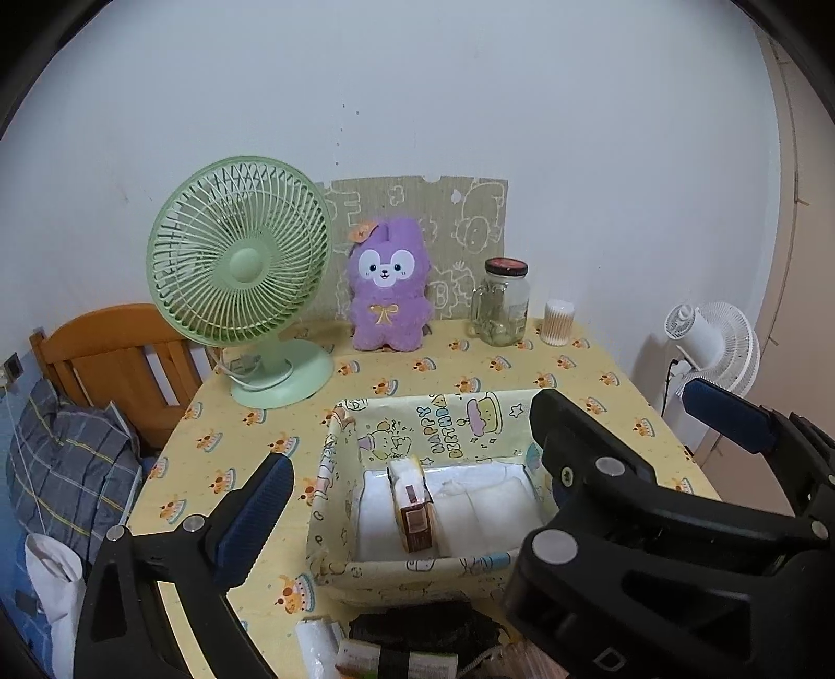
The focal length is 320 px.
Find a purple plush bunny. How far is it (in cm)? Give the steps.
Position in the image: (389, 288)
Edges: (350, 287), (426, 283)
Span in the image = √((426 − 350)² + (287 − 283)²) = 76 px
Real span ≈ 12.7 cm
Depth = focal length × real span / span in the image = 320 × 12.7 / 76 = 53.5 cm
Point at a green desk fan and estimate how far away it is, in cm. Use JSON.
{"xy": [240, 271], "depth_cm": 27.3}
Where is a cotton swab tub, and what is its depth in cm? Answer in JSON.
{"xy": [558, 324], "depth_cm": 53.4}
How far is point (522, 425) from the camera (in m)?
0.29
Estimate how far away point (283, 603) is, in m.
0.20
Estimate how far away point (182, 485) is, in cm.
28.6
